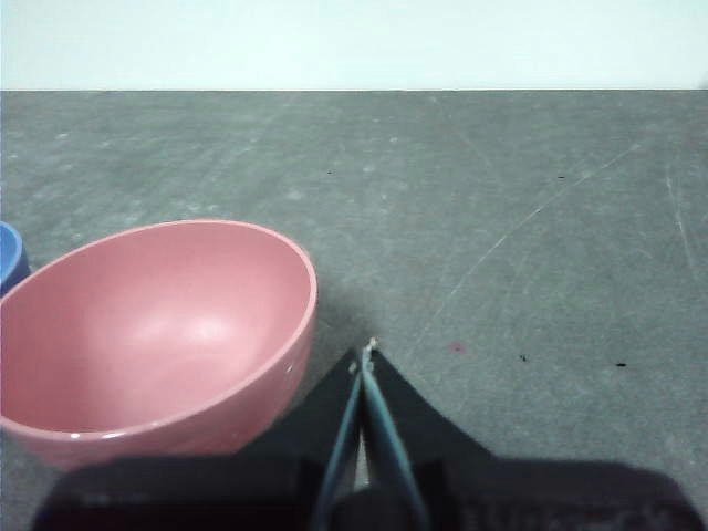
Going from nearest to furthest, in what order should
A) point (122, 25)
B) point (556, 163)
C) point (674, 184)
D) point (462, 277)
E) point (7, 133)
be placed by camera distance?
point (462, 277)
point (674, 184)
point (556, 163)
point (7, 133)
point (122, 25)

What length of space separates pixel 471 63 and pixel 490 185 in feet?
1.03

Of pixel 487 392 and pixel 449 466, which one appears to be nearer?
pixel 449 466

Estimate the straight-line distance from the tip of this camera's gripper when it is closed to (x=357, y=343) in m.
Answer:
0.17

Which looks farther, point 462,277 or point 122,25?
point 122,25

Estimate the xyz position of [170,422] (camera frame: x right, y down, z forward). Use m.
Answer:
(-0.066, 0.054, 0.172)

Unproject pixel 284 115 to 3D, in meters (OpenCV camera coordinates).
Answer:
(-0.102, -0.195, 0.655)

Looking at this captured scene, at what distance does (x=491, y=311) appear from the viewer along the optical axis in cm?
31.9

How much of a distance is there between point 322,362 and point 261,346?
0.120 feet

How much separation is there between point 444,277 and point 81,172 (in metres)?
0.41

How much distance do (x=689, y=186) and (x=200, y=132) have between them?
525 millimetres

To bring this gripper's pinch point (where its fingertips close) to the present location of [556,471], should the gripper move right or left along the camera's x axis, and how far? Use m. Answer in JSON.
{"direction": "right", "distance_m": 0.022}

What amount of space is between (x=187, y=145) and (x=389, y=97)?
0.933ft

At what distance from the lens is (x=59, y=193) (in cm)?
48.7

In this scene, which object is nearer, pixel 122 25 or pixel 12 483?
pixel 12 483

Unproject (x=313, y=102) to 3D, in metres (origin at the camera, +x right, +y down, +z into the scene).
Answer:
(-0.069, -0.226, 0.696)

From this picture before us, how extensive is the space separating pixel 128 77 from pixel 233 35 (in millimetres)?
189

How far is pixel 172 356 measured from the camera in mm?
287

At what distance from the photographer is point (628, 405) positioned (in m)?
0.26

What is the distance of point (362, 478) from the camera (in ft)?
0.70

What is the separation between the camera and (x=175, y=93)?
29.69 inches

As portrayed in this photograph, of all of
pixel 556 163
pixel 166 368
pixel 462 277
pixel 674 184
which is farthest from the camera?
pixel 556 163

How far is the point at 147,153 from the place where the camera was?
0.56m

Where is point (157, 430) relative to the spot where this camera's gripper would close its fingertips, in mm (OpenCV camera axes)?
(-70, 31, 37)

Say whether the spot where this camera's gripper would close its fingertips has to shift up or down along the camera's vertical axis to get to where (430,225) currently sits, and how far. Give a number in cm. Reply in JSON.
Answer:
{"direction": "up", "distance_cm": 5.8}

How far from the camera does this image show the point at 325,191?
469 mm

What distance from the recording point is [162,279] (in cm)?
28.9
